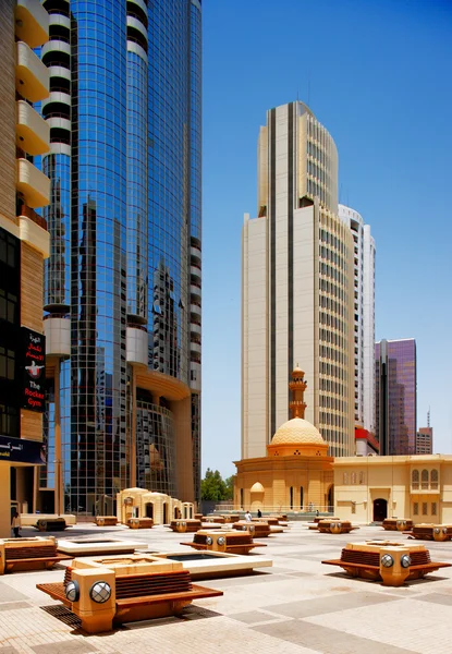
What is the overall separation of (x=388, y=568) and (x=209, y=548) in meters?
8.47

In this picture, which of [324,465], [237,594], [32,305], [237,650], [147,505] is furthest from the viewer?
[324,465]

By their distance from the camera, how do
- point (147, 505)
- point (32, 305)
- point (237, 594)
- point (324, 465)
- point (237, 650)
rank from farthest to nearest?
point (324, 465) > point (147, 505) > point (32, 305) > point (237, 594) > point (237, 650)

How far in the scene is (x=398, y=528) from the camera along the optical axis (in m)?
45.8

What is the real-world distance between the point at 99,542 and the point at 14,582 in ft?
25.9

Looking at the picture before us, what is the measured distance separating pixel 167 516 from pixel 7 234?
100ft

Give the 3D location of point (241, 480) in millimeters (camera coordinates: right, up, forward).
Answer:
(1686, -16916, 79750)

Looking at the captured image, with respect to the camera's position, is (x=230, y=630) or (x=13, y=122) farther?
(x=13, y=122)

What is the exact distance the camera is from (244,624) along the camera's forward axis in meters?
14.0

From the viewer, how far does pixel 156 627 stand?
534 inches

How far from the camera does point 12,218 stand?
40500 millimetres

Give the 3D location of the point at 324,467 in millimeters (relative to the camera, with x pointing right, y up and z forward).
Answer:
(10216, -14586, 75188)

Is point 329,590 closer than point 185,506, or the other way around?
point 329,590

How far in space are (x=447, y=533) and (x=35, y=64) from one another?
36138mm

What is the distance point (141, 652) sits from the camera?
11.6 meters

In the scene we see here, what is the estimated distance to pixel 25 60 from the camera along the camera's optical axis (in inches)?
1706

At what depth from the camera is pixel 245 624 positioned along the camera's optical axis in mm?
14047

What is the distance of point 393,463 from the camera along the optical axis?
58719 mm

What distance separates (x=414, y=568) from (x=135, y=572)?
8.74 metres

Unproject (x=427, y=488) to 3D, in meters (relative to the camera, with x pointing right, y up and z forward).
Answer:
(15.67, -12.58, 56.09)

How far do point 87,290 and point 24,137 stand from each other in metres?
36.2

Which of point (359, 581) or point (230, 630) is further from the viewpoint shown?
point (359, 581)

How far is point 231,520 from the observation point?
54.8 m
